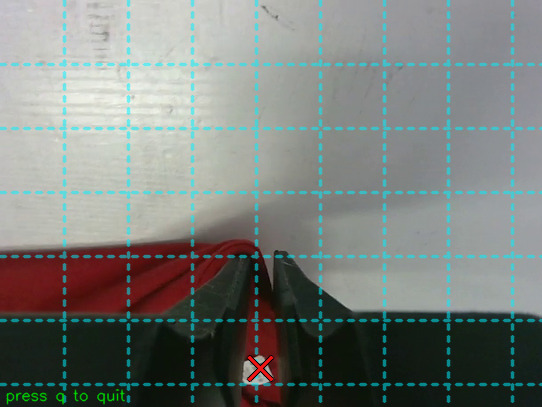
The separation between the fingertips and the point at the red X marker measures 9.3 centimeters.
